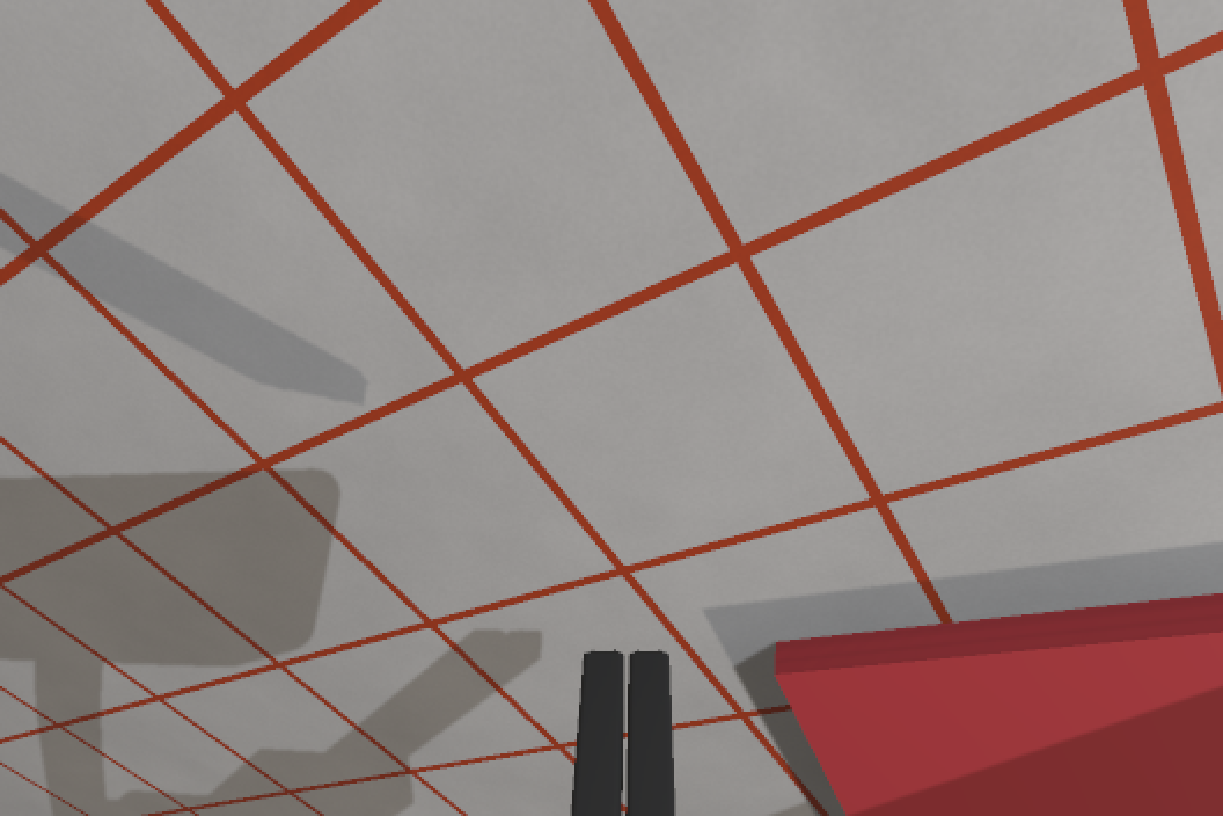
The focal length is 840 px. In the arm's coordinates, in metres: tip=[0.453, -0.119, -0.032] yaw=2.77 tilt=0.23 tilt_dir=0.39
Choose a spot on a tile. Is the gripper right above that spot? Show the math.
Tile: pixel (1103, 717)
Spot straight below the gripper: (653, 536)
Error right in the image ≈ 0.087 m
Error up in the image ≈ -0.026 m
Image right, in the arm's axes = (cos(yaw), sin(yaw)) = (cos(2.77), sin(2.77)) = (-0.932, 0.363)
Image up, in the arm's axes = (-sin(yaw), cos(yaw)) = (-0.363, -0.932)
Move = error right · image right + error up · image up = 0.087 · (-0.932, 0.363) + (-0.026) · (-0.363, -0.932) = (-0.072, 0.056) m
Target = tip + move = (0.453, -0.119) + (-0.072, 0.056) = (0.381, -0.063) m
Distance to move = √((-0.072)² + 0.056²) = 0.091 m
Lined up (within 0.02 m)? 0.091 ≥ 0.02, so no
